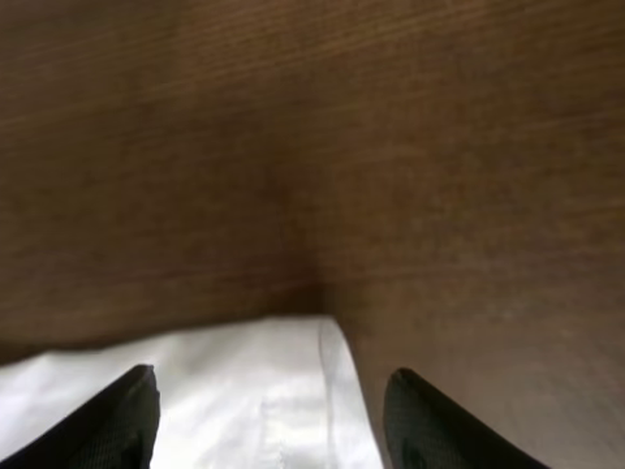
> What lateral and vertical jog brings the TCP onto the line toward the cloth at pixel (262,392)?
0.3 cm to the left, 3.3 cm down
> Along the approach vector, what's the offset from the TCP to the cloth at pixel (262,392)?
roughly 3.2 cm
